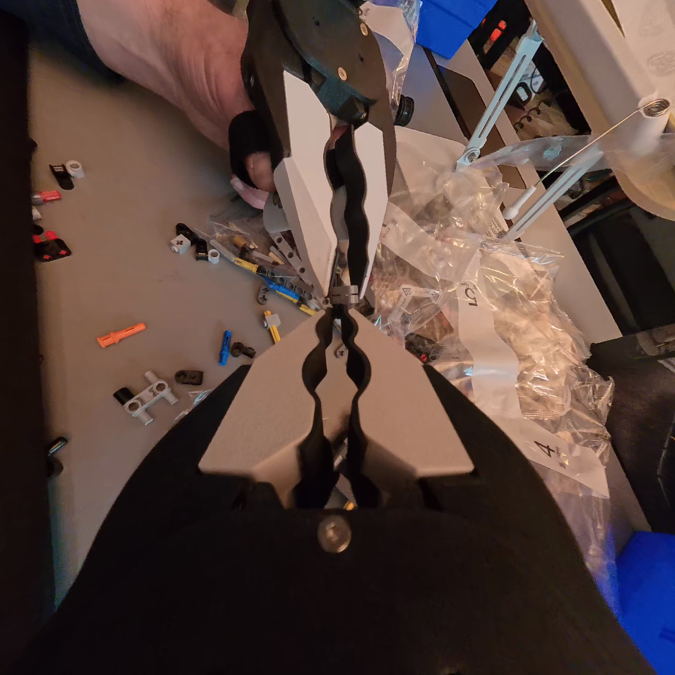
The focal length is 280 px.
farther target (pixel (334, 436), pixel (166, 582)): pixel (334, 436)
the table at pixel (128, 292) distance to camera: 18.3 cm
distance to pixel (258, 236) minus distance to pixel (342, 492): 4.8 cm
dist pixel (334, 436) to pixel (551, 211): 55.7 cm
camera range to pixel (48, 102): 20.0 cm
the table at pixel (128, 292) to pixel (166, 582) dist: 18.9 cm
Euclidean distance pixel (48, 102) to pixel (439, 188): 36.7 cm
